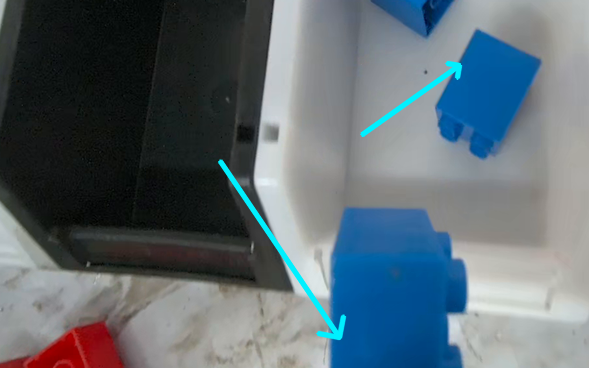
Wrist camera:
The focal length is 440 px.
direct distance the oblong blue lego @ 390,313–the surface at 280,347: 6.7in.
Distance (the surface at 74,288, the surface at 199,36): 5.9in.
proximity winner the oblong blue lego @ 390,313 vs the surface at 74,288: The oblong blue lego @ 390,313.
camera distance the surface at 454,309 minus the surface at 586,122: -2.0in.
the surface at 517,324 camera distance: 7.3in.
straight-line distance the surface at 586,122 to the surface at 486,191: 2.9in.
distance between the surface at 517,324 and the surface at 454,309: 5.5in.
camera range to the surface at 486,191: 7.7in.
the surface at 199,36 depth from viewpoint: 10.5in.
